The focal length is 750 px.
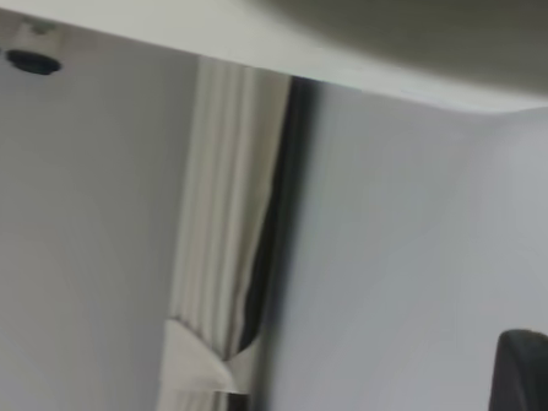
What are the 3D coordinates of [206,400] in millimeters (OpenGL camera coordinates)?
(-109, -317, -1223)

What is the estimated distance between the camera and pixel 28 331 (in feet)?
4.468

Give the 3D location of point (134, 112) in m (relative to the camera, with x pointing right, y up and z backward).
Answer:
(-0.255, 0.171, -1.383)

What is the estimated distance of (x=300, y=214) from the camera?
1.148m

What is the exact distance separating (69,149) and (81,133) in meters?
0.036

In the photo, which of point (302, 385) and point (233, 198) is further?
point (233, 198)

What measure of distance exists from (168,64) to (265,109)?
299mm

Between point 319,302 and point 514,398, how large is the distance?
3.012ft

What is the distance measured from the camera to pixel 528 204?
0.601 meters

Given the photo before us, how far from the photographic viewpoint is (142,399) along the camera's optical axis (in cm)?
139.8

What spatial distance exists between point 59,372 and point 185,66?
1.976 ft

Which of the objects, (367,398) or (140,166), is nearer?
(367,398)

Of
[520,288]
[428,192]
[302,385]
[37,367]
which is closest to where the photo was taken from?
[520,288]

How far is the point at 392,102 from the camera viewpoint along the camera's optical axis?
876 mm

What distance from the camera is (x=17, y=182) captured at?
135.5 cm

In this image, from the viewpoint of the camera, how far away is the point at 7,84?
134.9 centimetres

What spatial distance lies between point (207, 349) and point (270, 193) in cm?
27.1

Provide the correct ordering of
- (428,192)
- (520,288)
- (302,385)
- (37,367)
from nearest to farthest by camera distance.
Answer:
(520,288)
(428,192)
(302,385)
(37,367)

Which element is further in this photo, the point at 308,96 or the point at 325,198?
the point at 308,96

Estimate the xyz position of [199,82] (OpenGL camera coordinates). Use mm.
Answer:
(-129, 213, -1306)

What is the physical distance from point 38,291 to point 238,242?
0.414 m

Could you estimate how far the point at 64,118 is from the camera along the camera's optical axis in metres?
1.364

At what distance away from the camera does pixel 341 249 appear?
970 millimetres
